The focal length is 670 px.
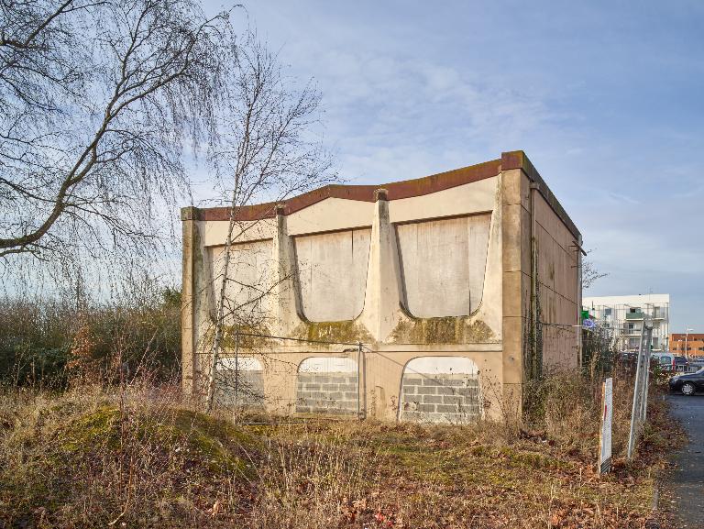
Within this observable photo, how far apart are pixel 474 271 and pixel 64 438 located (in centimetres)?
960

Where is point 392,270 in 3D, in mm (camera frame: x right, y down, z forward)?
(940, 148, 15453)

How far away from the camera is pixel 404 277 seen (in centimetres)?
1552

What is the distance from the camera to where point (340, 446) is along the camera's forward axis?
9719 mm

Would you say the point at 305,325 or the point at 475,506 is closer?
the point at 475,506

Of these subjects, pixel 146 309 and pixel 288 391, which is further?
pixel 288 391

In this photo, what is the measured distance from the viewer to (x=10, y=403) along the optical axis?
30.5 ft

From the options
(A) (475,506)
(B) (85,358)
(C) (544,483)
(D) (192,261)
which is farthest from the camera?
(D) (192,261)

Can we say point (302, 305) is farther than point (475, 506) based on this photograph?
Yes

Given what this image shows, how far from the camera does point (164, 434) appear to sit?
24.7 ft

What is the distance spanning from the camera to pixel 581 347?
61.6 ft

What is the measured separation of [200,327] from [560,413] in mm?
10010

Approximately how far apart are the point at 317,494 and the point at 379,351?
8.64 metres

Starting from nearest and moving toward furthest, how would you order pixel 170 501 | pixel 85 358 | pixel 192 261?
pixel 170 501
pixel 85 358
pixel 192 261

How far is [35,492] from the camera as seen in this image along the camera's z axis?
19.3 feet

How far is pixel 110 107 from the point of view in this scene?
27.0ft

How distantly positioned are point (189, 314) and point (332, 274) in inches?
181

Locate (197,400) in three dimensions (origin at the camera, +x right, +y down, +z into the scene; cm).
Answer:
(-299, 262, 1296)

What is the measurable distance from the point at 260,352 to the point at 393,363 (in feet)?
12.2

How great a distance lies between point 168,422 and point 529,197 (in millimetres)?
9535

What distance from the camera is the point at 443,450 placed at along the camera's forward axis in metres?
11.1

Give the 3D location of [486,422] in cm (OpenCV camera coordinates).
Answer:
(262, 307, 1306)

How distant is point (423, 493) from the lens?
303 inches
